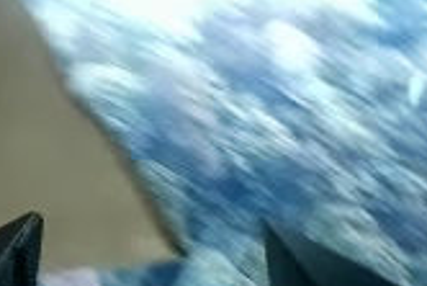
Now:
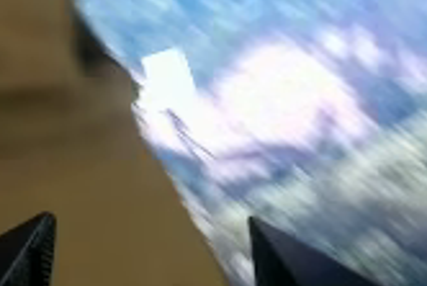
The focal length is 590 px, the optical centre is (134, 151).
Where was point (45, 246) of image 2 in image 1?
on the gripper
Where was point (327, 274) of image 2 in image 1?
on the gripper
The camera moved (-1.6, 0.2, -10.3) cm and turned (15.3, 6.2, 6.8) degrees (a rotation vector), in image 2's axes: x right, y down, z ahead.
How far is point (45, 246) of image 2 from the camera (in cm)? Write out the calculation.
Match in image 1: it moves with the camera, so can't triangulate
Depth ≈ 15.0 cm
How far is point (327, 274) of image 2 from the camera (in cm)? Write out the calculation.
Match in image 1: it moves with the camera, so can't triangulate
Depth ≈ 12.6 cm
